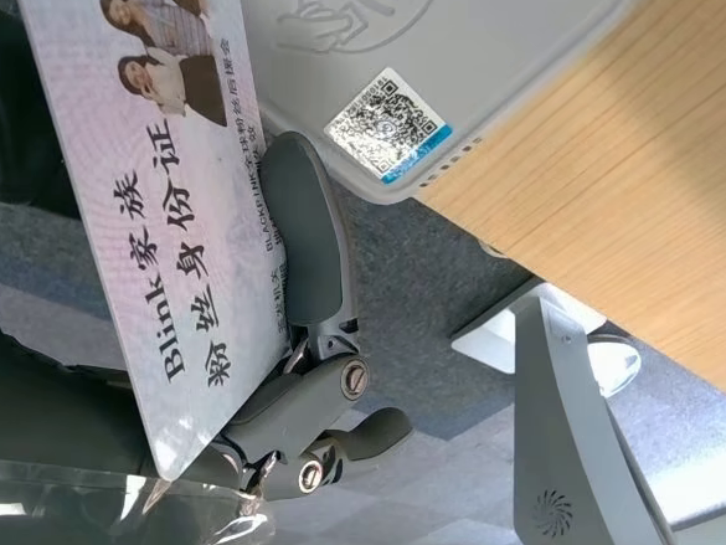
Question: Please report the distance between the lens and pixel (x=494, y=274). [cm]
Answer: 135.6 cm.

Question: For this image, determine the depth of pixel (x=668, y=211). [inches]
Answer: 8.0 in.

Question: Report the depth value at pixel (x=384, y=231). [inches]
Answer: 47.7 in.

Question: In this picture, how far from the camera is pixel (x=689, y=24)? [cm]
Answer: 15.1 cm.

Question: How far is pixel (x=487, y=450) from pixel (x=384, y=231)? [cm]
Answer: 120.9 cm.

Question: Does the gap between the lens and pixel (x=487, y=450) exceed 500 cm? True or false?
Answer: False.

